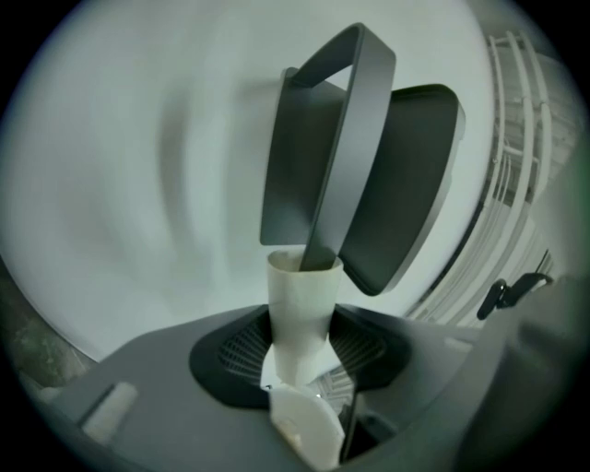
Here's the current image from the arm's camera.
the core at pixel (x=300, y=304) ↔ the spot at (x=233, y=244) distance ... 8.9 cm.
